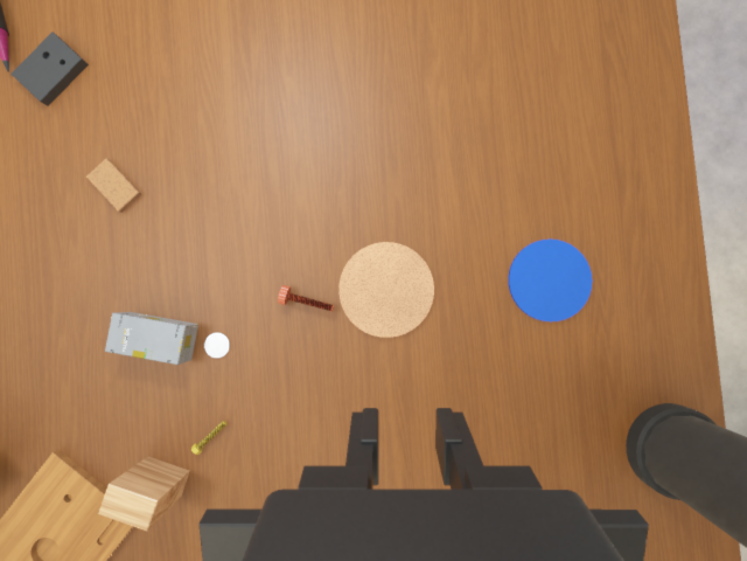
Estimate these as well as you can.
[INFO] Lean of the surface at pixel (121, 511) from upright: 90 deg
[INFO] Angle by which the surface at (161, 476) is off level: 90 deg
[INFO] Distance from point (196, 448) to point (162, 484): 42 millimetres
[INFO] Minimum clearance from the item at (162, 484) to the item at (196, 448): 20 millimetres
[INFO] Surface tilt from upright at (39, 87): 90 deg
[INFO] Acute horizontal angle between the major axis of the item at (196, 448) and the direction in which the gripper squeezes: 43 deg
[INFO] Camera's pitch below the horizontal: 88 deg
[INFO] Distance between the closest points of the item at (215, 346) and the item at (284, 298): 66 millimetres
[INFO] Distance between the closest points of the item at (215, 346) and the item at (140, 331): 11 millimetres
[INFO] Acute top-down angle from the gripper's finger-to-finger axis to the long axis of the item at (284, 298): 16 deg
